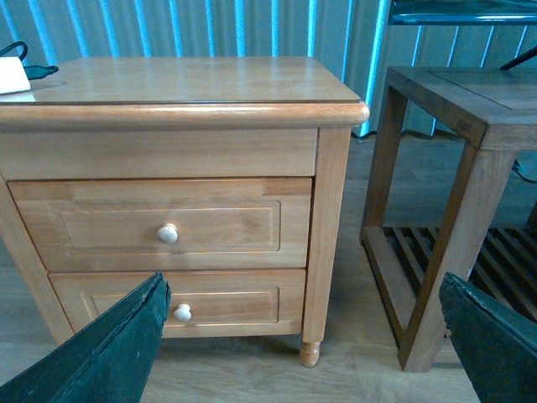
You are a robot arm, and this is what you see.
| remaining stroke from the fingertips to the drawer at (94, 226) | 0.287 meters |
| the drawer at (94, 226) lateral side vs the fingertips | left |
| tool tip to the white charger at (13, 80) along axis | 0.317 meters |
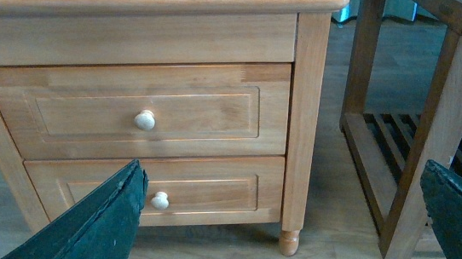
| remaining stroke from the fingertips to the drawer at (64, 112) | 0.286 meters |
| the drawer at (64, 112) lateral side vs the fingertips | left |
